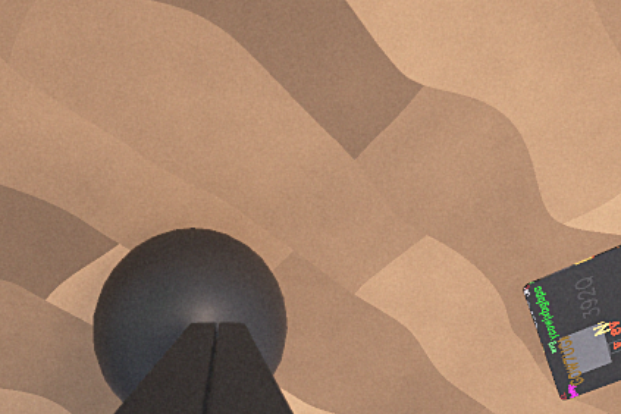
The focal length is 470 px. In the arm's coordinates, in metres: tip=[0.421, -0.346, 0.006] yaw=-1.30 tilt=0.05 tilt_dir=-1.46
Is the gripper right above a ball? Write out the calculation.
Ball: pixel (179, 297)
Going straight down, the gripper lands at: (218, 279)
Error right in the picture ≈ -0.012 m
Error up in the picture ≈ -0.002 m
Picture right, in the arm's axes = (cos(yaw), sin(yaw)) = (cos(-1.30), sin(-1.30)) = (0.267, -0.964)
Picture up, in the arm's axes = (-sin(yaw), cos(yaw)) = (0.964, 0.267)
Move = error right * picture right + error up * picture up = -0.012 * (0.267, -0.964) + (-0.002) * (0.964, 0.267) = (-0.005, 0.011) m
Target = tip + move = (0.421, -0.346) + (-0.005, 0.011) = (0.416, -0.335) m
Distance to move = sqrt((-0.005)^2 + 0.011^2) = 0.012 m
Lined up (within 0.02 m)? 0.012 < 0.02, so yes
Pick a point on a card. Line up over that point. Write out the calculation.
Card: pixel (601, 319)
Going straight down, the gripper lands at: (218, 279)
Error right in the picture ≈ 0.172 m
Error up in the picture ≈ -0.067 m
Picture right, in the arm's axes = (cos(yaw), sin(yaw)) = (cos(-1.30), sin(-1.30)) = (0.267, -0.964)
Picture up, in the arm's axes = (-sin(yaw), cos(yaw)) = (0.964, 0.267)
Move = error right * picture right + error up * picture up = 0.172 * (0.267, -0.964) + (-0.067) * (0.964, 0.267) = (-0.019, -0.184) m
Target = tip + move = (0.421, -0.346) + (-0.019, -0.184) = (0.402, -0.530) m
Distance to move = sqrt((-0.019)^2 + (-0.184)^2) = 0.185 m
Already lined up (within 0.02 m)? 0.185 >= 0.02, so no
